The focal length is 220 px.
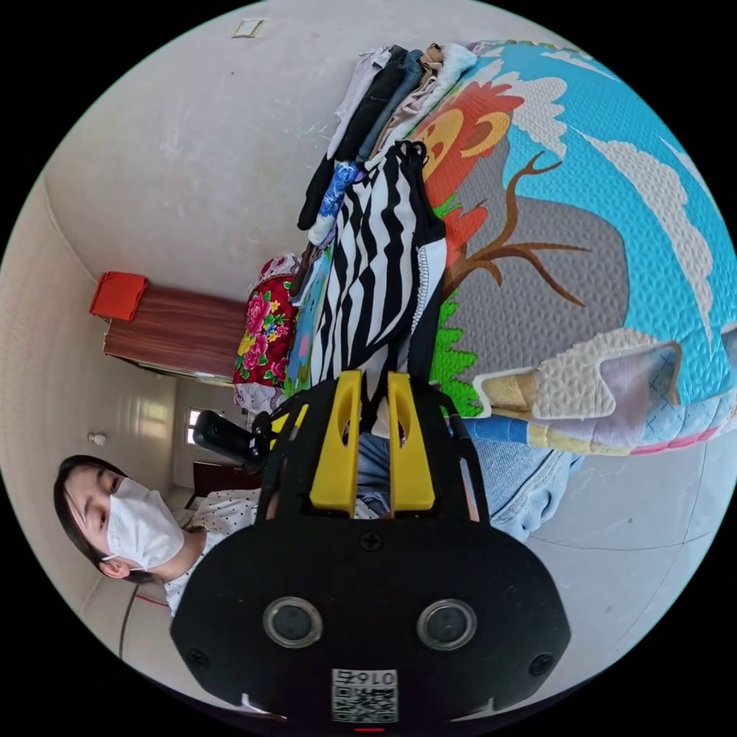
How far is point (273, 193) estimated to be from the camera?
1.06m

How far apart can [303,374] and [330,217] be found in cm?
74.8

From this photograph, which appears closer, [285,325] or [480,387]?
[480,387]

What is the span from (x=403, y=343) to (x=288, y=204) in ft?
5.20

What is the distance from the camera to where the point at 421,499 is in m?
0.06

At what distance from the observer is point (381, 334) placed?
0.33m

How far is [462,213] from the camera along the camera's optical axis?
212mm

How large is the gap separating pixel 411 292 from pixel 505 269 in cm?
14.3

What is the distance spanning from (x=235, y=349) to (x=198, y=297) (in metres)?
0.88

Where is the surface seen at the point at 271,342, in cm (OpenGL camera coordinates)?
(-73.3, 25.1, -148.7)

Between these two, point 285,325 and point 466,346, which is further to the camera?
point 285,325

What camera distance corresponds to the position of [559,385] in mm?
119

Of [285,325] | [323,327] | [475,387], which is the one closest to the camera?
[475,387]

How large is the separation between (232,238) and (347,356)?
188.6cm

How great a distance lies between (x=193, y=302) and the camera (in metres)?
2.04

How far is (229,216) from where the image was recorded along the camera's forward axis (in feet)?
3.92

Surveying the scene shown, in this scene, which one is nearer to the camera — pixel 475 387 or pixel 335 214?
pixel 475 387

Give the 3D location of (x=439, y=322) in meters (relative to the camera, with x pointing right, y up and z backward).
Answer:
(0.080, 0.063, -0.240)

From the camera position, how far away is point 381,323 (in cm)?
34.2

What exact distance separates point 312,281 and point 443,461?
4.618 feet

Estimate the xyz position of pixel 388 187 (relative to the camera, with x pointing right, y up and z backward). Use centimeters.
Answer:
(4.1, 42.8, -38.0)

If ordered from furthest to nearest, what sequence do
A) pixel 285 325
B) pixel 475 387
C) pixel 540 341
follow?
pixel 285 325
pixel 475 387
pixel 540 341

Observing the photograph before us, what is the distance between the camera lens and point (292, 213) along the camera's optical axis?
49.44 inches
